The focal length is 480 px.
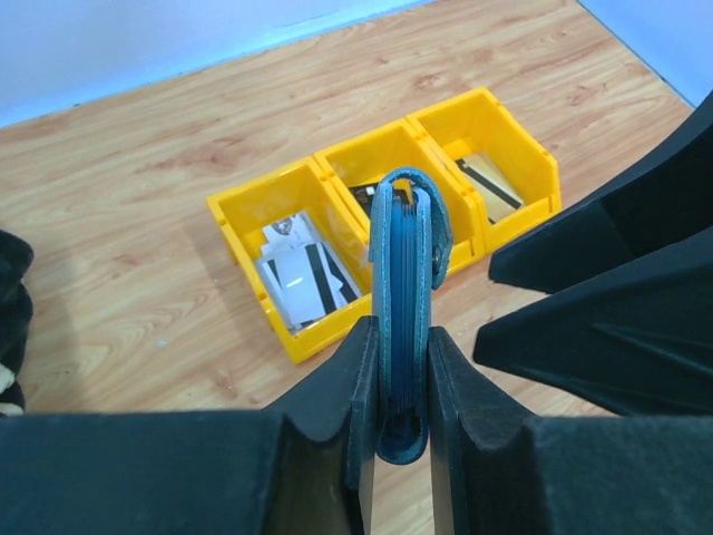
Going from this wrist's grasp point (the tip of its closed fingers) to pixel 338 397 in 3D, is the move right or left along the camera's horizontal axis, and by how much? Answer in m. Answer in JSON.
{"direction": "left", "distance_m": 0.019}

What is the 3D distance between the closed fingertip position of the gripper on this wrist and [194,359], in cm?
39.6

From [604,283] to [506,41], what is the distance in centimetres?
74.8

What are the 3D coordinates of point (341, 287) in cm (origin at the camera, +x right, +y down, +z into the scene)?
(-1.5, 2.1, 52.3)

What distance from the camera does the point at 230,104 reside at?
656mm

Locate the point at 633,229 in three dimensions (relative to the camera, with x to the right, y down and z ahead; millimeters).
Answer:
(94, -13, 154)

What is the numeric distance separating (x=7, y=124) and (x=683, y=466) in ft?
2.49

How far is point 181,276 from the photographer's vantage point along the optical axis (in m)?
0.54

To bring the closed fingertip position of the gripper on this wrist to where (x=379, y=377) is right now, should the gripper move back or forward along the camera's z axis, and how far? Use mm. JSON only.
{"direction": "back", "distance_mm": 33}

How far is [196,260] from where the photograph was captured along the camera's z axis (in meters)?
0.55

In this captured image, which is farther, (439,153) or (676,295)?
(439,153)

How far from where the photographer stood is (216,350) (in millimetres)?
501

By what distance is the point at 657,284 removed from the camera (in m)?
0.11

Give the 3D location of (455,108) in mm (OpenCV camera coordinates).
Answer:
(120, -193, 576)

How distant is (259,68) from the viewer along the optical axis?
69.0cm

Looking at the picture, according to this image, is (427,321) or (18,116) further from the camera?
(18,116)

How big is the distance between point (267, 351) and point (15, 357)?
0.20m

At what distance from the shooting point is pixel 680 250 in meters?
0.11

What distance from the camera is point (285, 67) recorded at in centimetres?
69.2

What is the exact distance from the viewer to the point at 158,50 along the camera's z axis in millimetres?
651

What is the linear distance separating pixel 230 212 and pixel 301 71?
28.7 centimetres

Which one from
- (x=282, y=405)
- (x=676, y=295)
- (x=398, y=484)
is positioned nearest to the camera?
(x=282, y=405)

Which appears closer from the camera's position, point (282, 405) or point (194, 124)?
point (282, 405)

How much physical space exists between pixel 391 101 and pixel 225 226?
32.4 centimetres

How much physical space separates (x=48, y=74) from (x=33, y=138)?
7.8 centimetres

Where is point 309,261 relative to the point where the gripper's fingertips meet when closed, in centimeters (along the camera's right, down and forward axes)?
(-6.6, -2.7, 38.4)

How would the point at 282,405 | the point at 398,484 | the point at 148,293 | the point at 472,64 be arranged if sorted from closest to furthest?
the point at 282,405, the point at 398,484, the point at 148,293, the point at 472,64
